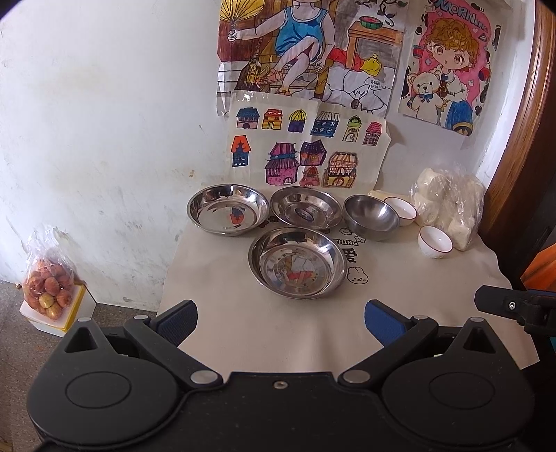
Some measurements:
Pixel (153, 131) and pixel (332, 30): which one is nearer to the camera?
Pixel (332, 30)

In this image, is pixel (274, 422) over 6 centimeters away from the camera?
No

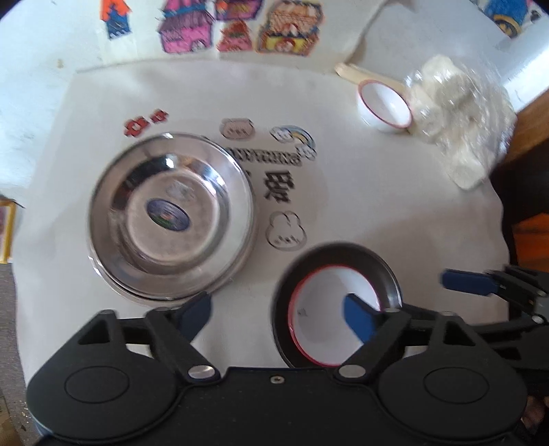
Pixel (279, 221) and pixel (299, 417): which one is nearer to the camera?
Pixel (299, 417)

In this image, is pixel (300, 74) over 20 centimeters away from the camera?
Yes

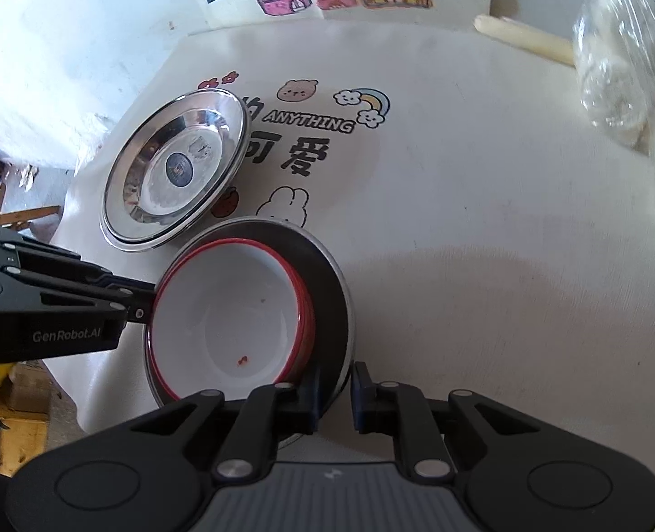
Pixel (372, 347) and pixel (280, 347): which one is nearer to the camera?
Pixel (280, 347)

In this image, is pixel (118, 191) over 35 centimeters away from the camera?
No

